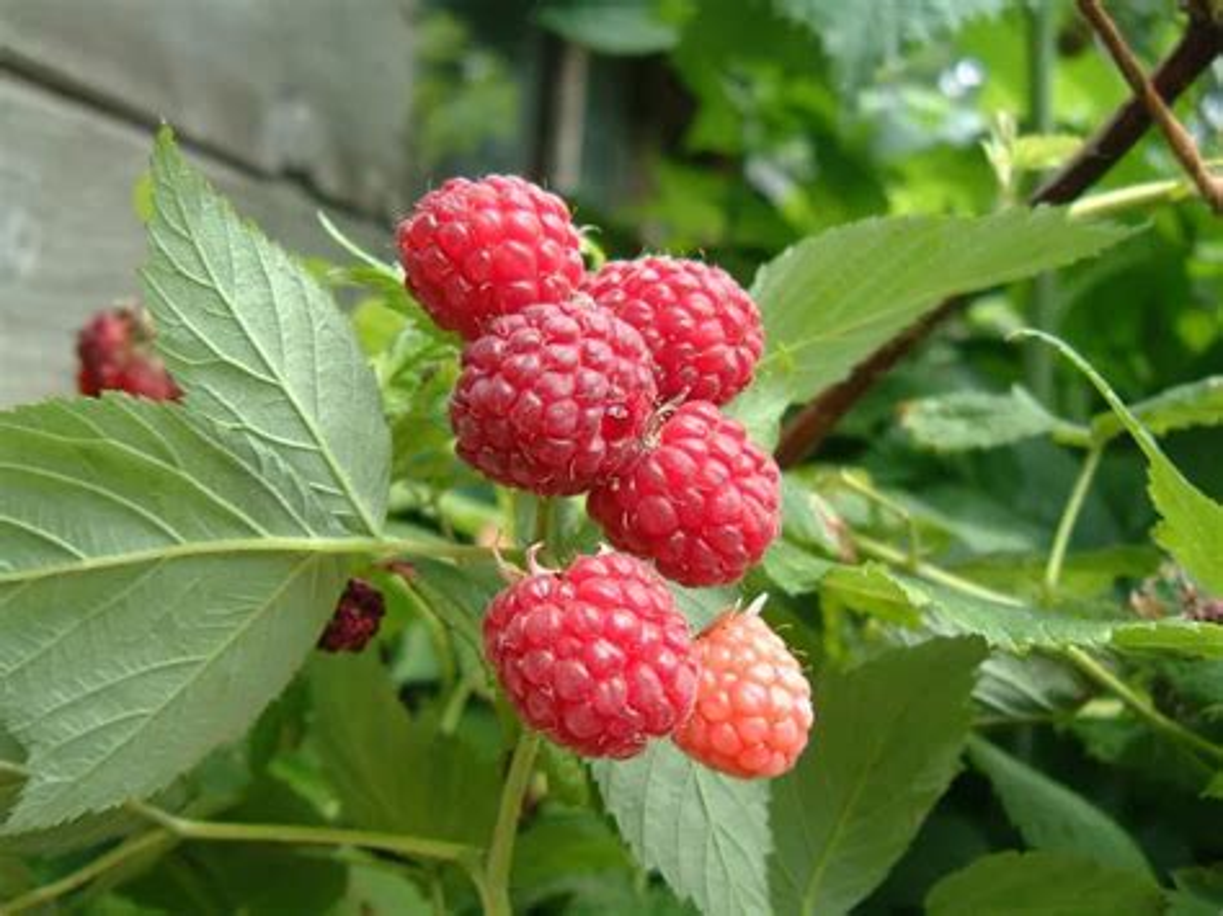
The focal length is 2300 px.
Report the depth value at the large green leaf at (261, 341). Tell me briefly.
Answer:
Roughly 23.8 cm from the viewpoint.
How far away does point (189, 447) sit from the point where this was shot? Tell me briefly.
Answer:
Estimated at 23.3 cm.
What depth does the camera see the cluster of raspberries at (636, 476) at? Tell me briefly.
Answer:
Around 22.7 cm.
